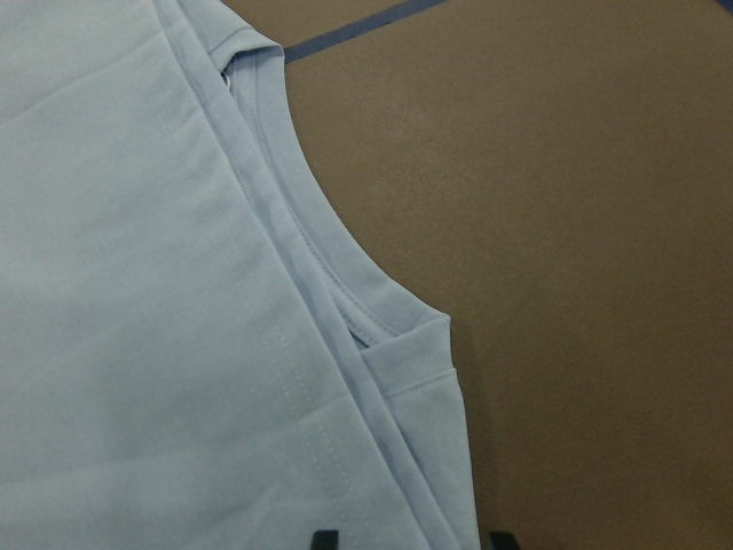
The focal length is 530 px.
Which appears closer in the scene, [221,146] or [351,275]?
[351,275]

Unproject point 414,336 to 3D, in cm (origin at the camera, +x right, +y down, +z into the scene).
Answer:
(1.6, 2.2, 18.4)

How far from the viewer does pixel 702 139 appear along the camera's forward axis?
20.7 cm

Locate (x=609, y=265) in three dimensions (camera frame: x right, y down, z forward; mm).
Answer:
(86, -3, 189)

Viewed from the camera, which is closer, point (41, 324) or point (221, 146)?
point (41, 324)

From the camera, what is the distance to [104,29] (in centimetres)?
28.7

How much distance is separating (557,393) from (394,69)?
0.528 ft

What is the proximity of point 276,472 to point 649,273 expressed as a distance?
0.474 feet

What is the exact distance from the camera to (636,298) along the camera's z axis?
182 mm

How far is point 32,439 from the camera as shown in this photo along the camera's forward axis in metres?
0.189

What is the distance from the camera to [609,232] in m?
0.195

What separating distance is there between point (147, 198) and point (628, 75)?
213mm

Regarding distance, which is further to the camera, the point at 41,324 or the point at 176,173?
the point at 176,173

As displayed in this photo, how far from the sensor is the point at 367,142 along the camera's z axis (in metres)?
0.230

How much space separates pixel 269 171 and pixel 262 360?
0.276 ft

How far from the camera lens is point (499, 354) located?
0.181 m

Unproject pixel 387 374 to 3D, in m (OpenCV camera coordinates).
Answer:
(0.007, 0.034, 0.181)

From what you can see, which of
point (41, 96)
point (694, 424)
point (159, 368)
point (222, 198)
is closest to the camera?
point (694, 424)

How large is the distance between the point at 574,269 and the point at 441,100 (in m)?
0.097

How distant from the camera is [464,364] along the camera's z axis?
7.15 inches

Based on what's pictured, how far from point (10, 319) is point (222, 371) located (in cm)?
9.6

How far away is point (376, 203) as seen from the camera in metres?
0.216

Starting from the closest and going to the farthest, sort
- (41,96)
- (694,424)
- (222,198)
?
(694,424) < (222,198) < (41,96)
